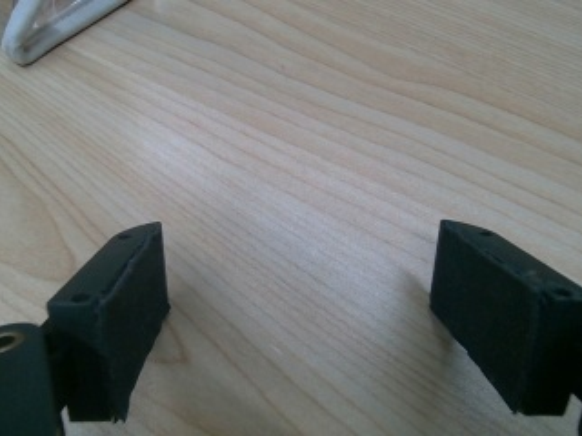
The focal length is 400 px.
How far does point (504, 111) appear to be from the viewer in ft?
0.475

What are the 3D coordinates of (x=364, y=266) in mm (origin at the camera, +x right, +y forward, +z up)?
(20, 112, -13)

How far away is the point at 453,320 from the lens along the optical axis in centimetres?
8.8

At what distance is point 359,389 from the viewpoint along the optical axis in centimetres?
9.5

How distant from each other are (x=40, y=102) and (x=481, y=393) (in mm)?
163

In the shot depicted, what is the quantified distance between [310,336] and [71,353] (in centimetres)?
5.7

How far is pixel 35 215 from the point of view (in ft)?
0.371

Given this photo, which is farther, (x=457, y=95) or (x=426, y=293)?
(x=457, y=95)

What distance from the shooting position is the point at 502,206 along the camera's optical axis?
12.4 cm

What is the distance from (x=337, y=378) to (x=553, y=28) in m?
0.171

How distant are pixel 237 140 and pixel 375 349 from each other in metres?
0.077

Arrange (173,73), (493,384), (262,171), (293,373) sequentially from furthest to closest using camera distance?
1. (173,73)
2. (262,171)
3. (293,373)
4. (493,384)

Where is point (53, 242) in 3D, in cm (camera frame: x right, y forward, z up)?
(-6.8, 10.9, -0.7)

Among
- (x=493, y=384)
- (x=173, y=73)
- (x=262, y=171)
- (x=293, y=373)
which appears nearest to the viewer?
(x=493, y=384)

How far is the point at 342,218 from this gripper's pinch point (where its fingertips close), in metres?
0.017

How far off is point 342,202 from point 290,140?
2.9 cm

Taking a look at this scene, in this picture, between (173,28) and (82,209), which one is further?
(173,28)

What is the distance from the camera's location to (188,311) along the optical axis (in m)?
0.102

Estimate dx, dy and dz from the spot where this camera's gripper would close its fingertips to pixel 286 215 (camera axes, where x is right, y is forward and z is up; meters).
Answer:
(-0.003, 0.005, 0.009)

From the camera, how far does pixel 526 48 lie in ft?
0.536

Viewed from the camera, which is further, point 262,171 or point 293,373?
point 262,171

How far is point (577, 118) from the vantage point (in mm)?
144

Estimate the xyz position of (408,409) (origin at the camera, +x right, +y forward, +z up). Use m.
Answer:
(0.027, 0.094, -0.045)

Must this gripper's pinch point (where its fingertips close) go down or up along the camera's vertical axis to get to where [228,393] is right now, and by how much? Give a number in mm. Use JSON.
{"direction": "down", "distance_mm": 33}

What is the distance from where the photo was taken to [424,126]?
0.456ft

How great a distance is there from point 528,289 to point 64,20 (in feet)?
0.584

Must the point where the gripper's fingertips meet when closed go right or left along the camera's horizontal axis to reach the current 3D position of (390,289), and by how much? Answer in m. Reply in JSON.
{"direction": "right", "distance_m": 0.025}
